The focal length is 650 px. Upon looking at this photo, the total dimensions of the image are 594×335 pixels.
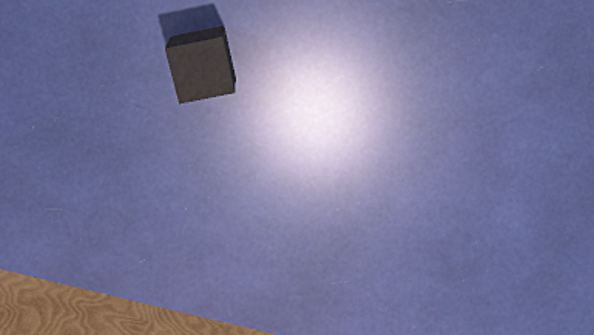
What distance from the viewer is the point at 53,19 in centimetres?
35.9

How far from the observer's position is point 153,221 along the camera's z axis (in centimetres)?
41.3

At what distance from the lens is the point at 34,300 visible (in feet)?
2.964

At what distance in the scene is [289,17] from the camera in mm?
368

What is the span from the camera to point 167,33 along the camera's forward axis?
367 mm
